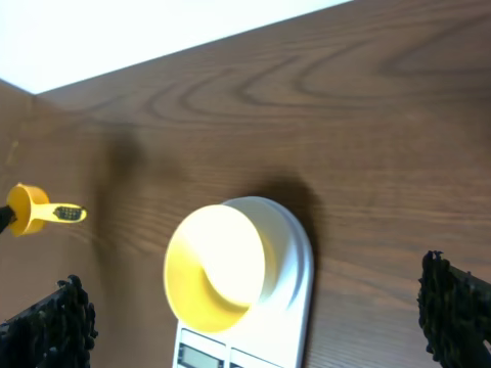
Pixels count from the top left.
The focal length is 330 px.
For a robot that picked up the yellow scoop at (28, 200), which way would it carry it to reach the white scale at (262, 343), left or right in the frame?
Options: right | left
right

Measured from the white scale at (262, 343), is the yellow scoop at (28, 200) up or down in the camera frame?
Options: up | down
up

